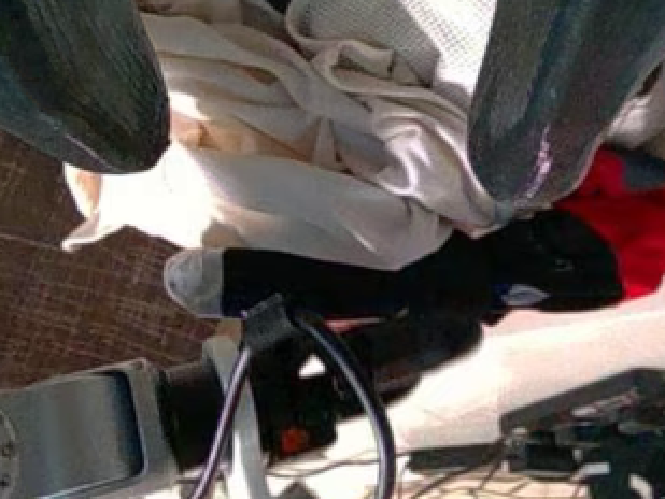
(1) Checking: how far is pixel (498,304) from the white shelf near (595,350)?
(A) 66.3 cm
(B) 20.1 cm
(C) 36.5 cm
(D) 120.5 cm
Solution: (C)
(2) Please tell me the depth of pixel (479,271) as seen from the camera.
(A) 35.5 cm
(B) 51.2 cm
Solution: (A)
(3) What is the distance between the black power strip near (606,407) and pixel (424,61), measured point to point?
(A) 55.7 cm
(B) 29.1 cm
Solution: (A)
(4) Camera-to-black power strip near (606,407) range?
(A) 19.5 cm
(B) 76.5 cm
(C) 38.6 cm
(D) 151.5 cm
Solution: (B)
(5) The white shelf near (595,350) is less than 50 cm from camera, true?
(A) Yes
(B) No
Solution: (B)
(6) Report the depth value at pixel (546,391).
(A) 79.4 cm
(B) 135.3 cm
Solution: (A)
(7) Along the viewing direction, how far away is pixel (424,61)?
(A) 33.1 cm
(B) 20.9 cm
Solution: (A)
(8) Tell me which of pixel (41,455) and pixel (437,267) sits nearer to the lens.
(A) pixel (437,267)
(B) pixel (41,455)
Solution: (B)
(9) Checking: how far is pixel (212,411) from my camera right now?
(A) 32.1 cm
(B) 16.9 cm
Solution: (A)
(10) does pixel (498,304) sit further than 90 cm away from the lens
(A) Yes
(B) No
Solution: (B)
